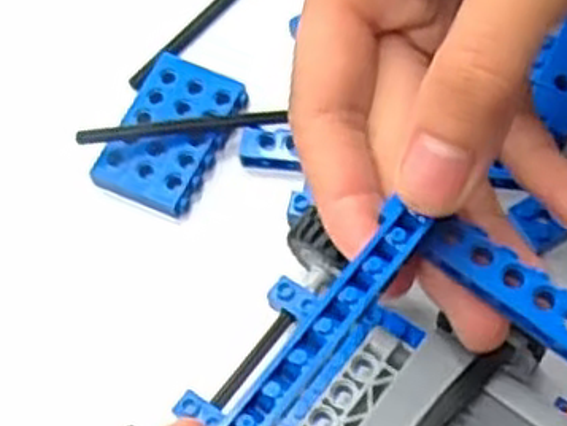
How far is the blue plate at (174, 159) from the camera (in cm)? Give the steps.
Edge pixels: (206, 68), (132, 201)
Actual size ≈ 4.7 cm
Size in the image = √((206 − 132)² + (201 − 68)²) = 152 px
Focal length ≈ 1020 px
Depth = focal length × actual size ÷ size in the image = 1020 × 4.7 ÷ 152 = 31.5 cm
